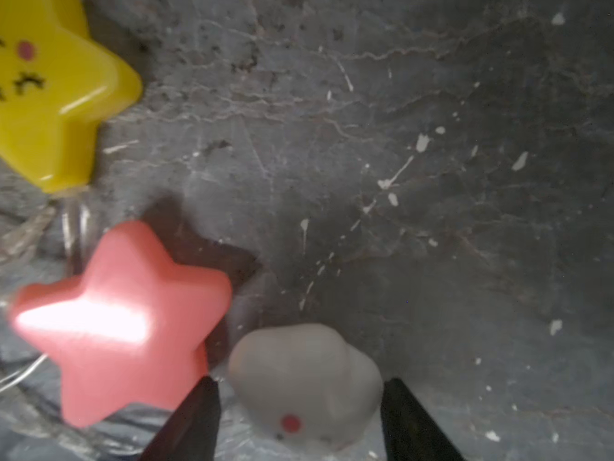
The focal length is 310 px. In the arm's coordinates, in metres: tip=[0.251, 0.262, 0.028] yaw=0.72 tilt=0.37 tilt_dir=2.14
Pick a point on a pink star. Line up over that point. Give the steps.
Pink star: at (123, 322)
Spot straight below the gripper: (304, 358)
Error right in the picture ≈ -0.054 m
Error up in the picture ≈ 0.022 m
Picture right, in the arm's axes = (cos(yaw), sin(yaw)) = (cos(0.72), sin(0.72)) = (0.752, 0.659)
Picture up, in the arm's axes = (-sin(yaw), cos(yaw)) = (-0.659, 0.752)
Move = error right × picture right + error up × picture up = -0.054 × (0.752, 0.659) + 0.022 × (-0.659, 0.752) = (-0.055, -0.019) m
Target = tip + move = (0.251, 0.262) + (-0.055, -0.019) = (0.196, 0.243) m
Length of the move = √((-0.055)² + (-0.019)²) = 0.058 m
Already lined up (within 0.02 m)? 0.058 ≥ 0.02, so no
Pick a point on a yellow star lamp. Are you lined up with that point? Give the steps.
Yellow star lamp: at (19, 89)
Spot straight below the gripper: (304, 358)
Error right in the picture ≈ -0.079 m
Error up in the picture ≈ 0.083 m
Picture right, in the arm's axes = (cos(yaw), sin(yaw)) = (cos(0.72), sin(0.72)) = (0.752, 0.659)
Picture up, in the arm's axes = (-sin(yaw), cos(yaw)) = (-0.659, 0.752)
Move = error right × picture right + error up × picture up = -0.079 × (0.752, 0.659) + 0.083 × (-0.659, 0.752) = (-0.114, 0.010) m
Target = tip + move = (0.251, 0.262) + (-0.114, 0.010) = (0.137, 0.272) m
Length of the move = √((-0.114)² + 0.010²) = 0.114 m
Lined up (within 0.02 m)? 0.114 ≥ 0.02, so no
